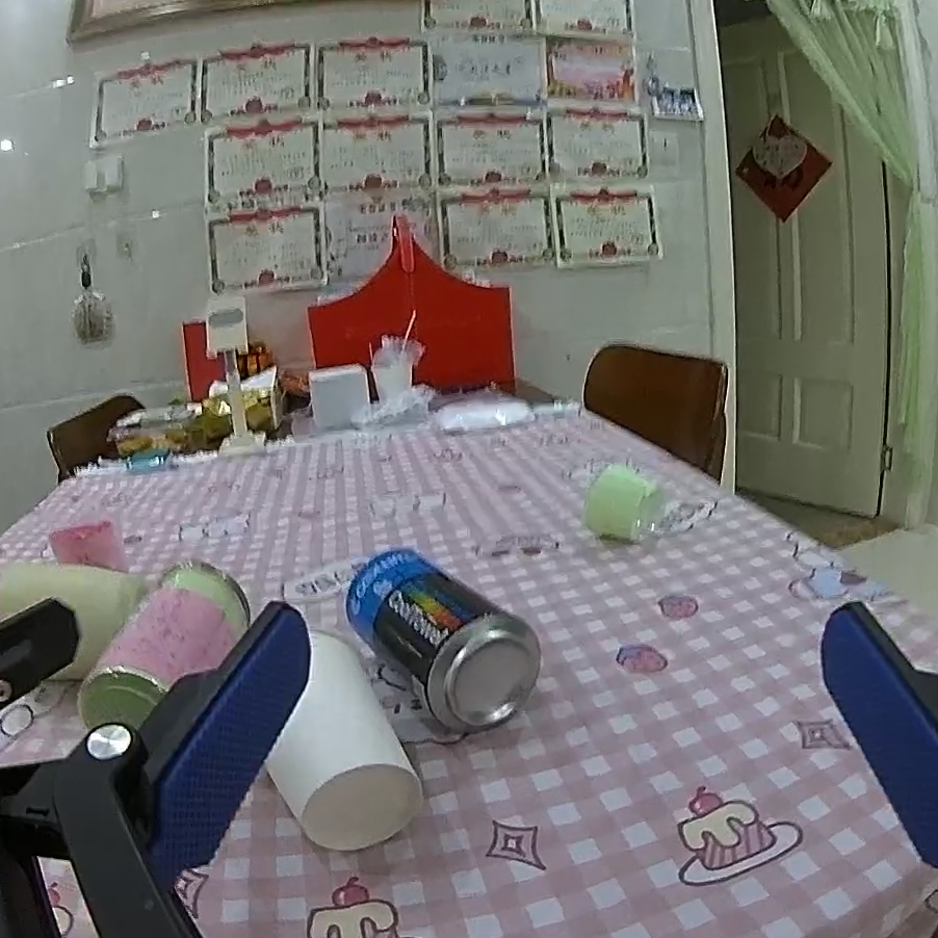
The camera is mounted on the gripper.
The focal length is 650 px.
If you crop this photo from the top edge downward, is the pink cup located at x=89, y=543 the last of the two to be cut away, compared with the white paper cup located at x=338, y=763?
No.

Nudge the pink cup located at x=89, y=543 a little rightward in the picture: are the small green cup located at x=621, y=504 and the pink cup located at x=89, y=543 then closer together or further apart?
Closer together.

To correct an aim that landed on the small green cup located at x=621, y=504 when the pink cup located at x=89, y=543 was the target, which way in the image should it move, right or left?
Left.

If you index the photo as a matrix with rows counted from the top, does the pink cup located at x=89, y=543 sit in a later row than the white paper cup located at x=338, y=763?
No.

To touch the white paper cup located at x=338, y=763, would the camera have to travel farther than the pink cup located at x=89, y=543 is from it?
No.

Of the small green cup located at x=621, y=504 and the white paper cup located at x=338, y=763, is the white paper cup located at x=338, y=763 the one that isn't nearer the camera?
No.

